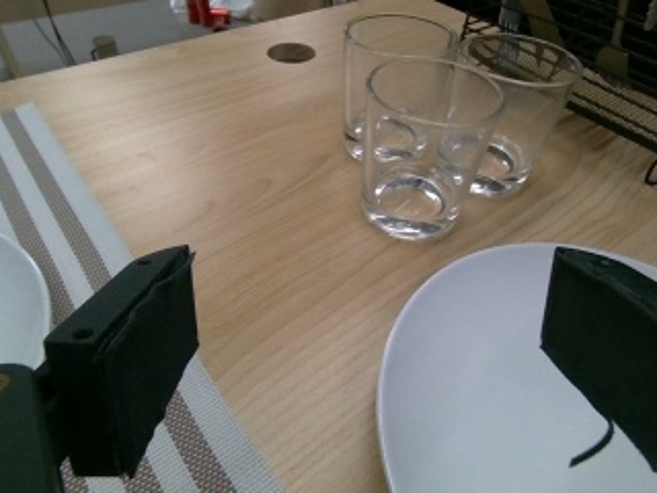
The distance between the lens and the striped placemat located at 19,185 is 11.5 in.
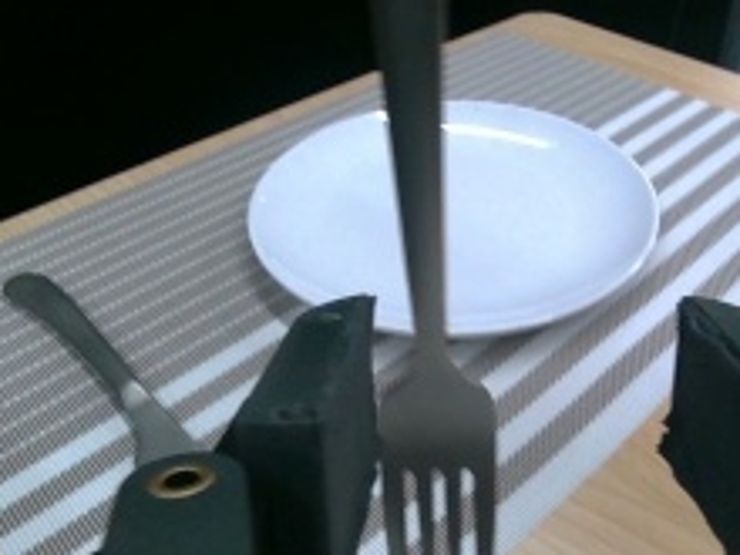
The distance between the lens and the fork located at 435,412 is 5.2 in.
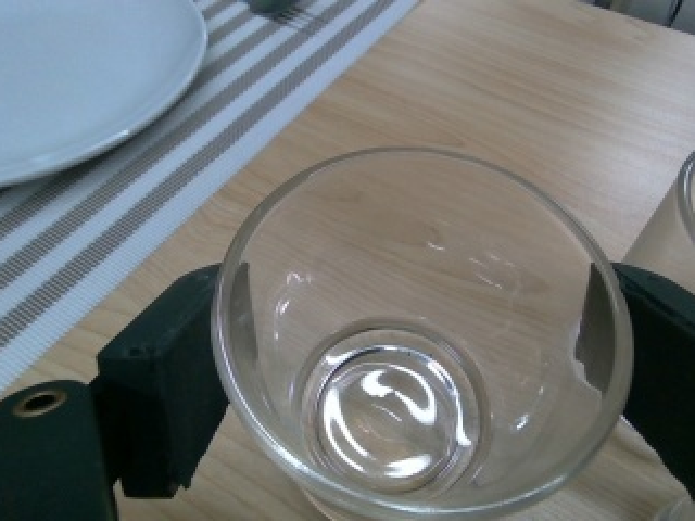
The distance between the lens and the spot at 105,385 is 2.6 in.
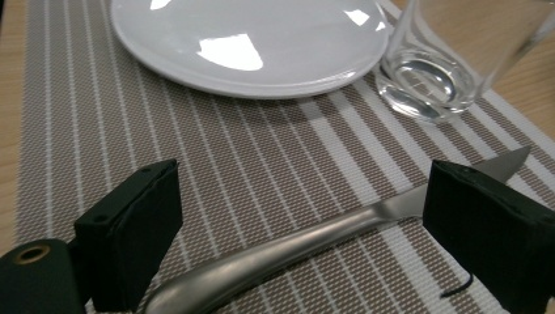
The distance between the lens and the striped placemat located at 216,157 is 6.1 in.
